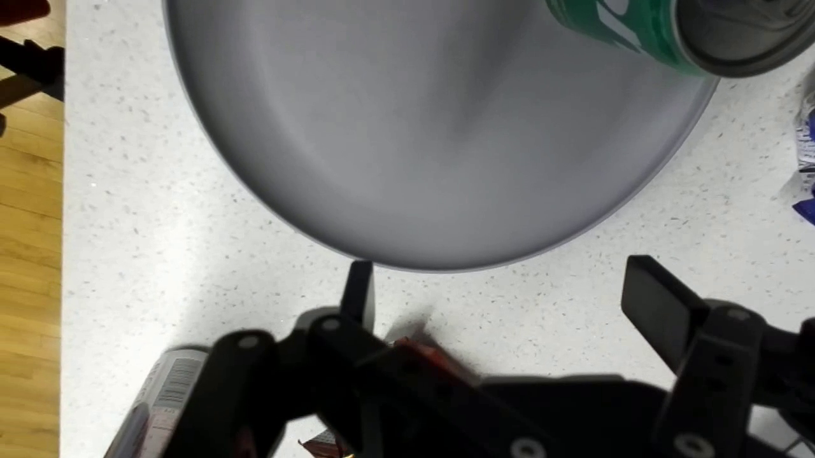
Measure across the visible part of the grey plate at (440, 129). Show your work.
Actual size ~ 24.8 cm
Edges: (209, 135), (686, 135)
Apparent size = 686 - 209 = 477 px
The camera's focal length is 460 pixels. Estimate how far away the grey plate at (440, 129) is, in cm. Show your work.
Distance = focal length * actual size / apparent size = 460 * 24.8 / 477 = 23.9 cm
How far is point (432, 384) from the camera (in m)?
0.084
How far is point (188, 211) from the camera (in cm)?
27.6
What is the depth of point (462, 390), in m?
0.082
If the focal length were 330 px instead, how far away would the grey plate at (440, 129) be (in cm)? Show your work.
Distance = focal length * actual size / apparent size = 330 * 24.8 / 477 = 17.2 cm
